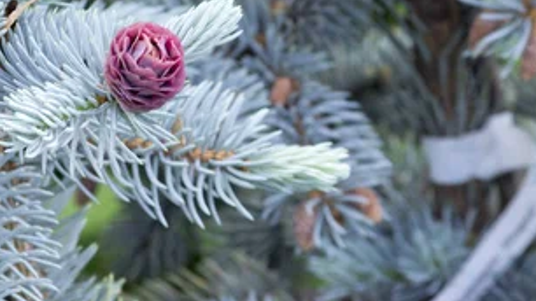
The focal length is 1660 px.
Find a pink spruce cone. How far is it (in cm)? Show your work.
Pixel: (144, 67)
Endpoints: (137, 111), (151, 23)
Apparent size = √((151 − 137)² + (111 − 23)²) = 89 px
Physical size ≈ 2.5 cm
Depth = focal length × physical size / apparent size = 1660 × 2.5 / 89 = 46.6 cm
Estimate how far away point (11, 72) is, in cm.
50.1
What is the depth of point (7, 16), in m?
0.51
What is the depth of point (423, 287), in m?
0.73
